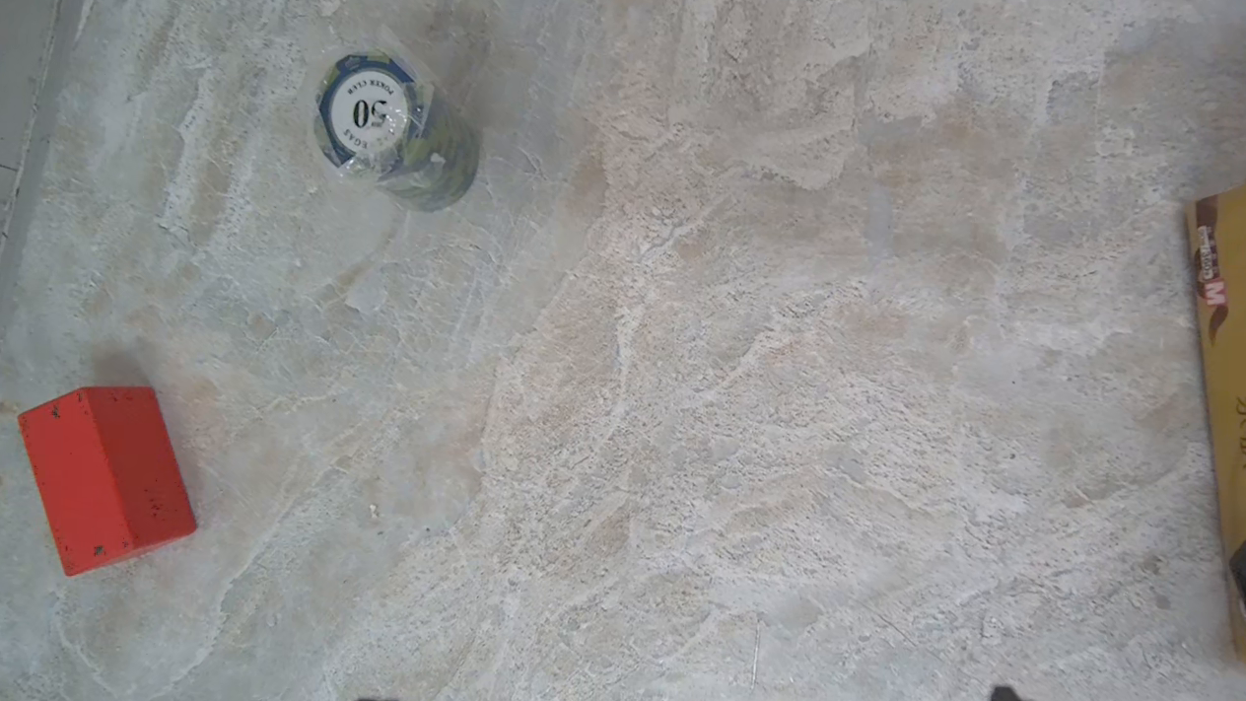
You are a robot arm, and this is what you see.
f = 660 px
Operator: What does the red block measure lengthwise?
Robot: Roughly 2 in
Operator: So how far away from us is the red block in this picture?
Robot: Roughly 9 in
